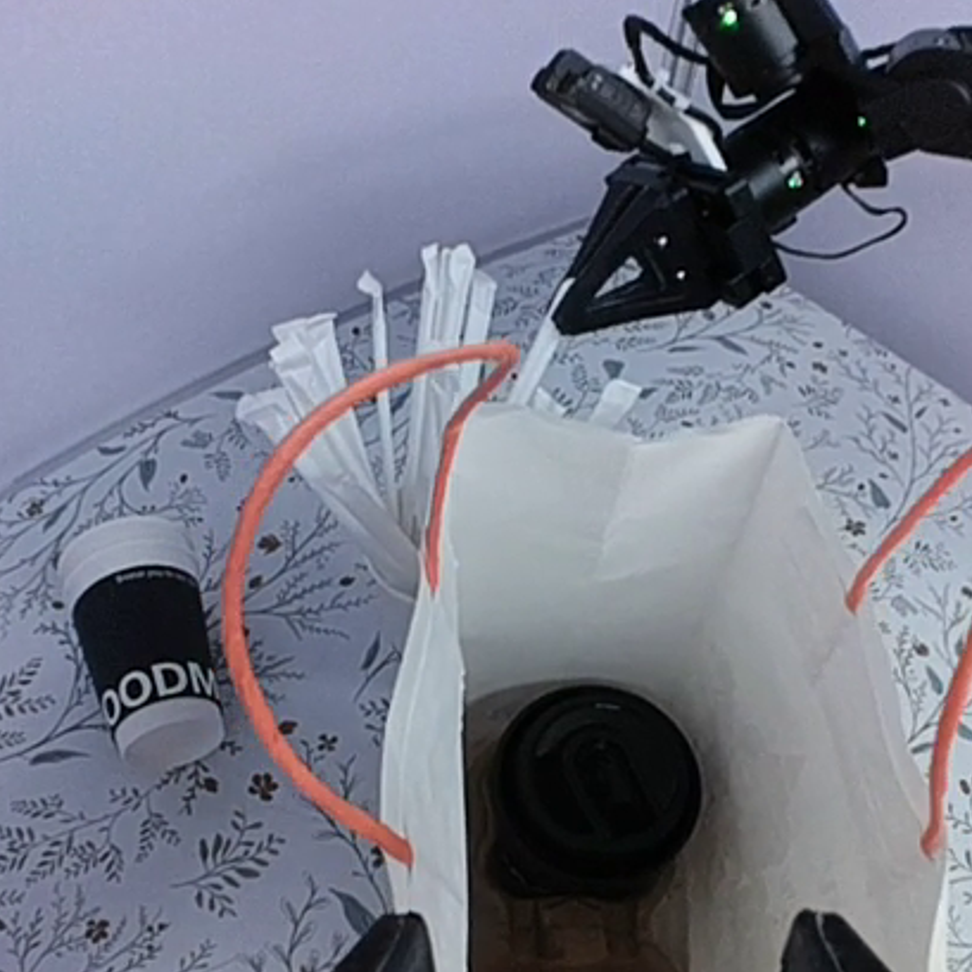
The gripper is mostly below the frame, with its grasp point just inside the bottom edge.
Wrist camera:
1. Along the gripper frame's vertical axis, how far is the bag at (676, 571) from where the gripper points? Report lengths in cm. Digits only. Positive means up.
-5.3
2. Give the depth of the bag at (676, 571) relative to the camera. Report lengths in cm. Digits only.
30.3
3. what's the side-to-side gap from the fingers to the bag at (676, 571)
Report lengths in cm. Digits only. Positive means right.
+2.4
